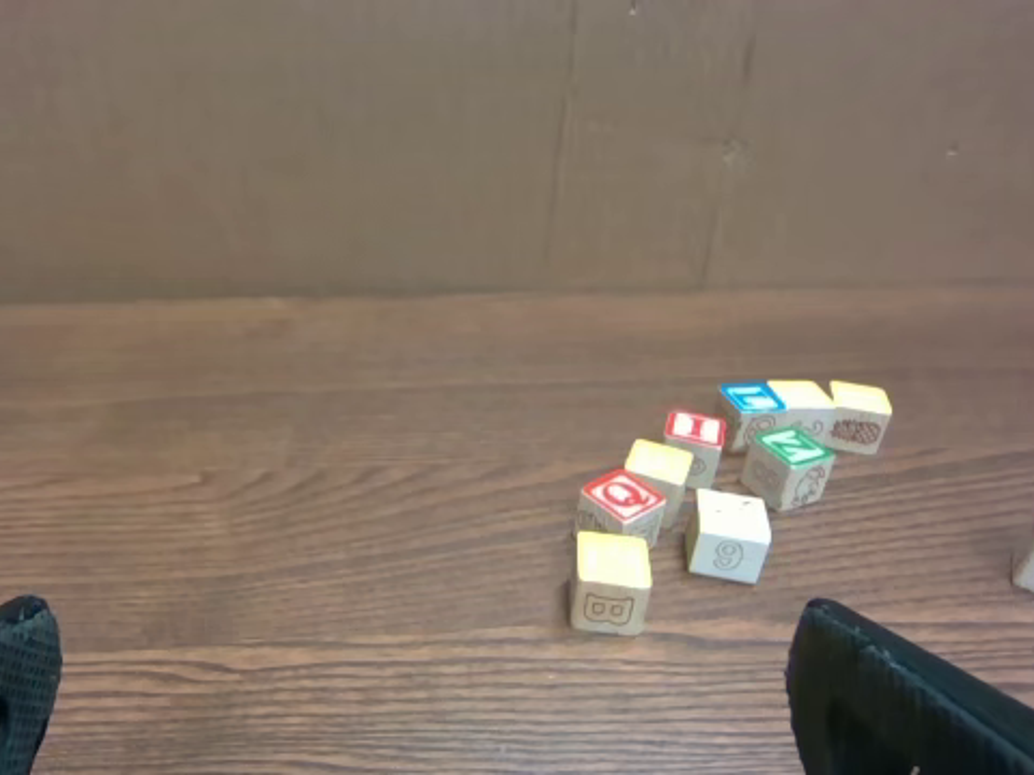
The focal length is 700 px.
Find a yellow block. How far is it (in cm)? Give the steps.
Location: (619, 575)
Edge pixels: (607, 634), (616, 535)
Size in pixels = √((616 - 607)² + (634 - 535)²) = 99 px
True size ≈ 4.2 cm
Depth = focal length · true size / size in pixels = 700 · 4.2 / 99 = 29.7 cm
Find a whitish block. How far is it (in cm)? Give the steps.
Location: (729, 534)
Edge pixels: (721, 577), (736, 495)
Size in pixels = √((736 - 721)² + (577 - 495)²) = 83 px
True size ≈ 3.9 cm
Depth = focal length · true size / size in pixels = 700 · 3.9 / 83 = 32.9 cm
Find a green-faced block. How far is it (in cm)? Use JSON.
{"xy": [791, 466], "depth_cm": 35.5}
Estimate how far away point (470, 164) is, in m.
0.57
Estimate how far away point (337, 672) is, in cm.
28.4
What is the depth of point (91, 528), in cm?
35.7
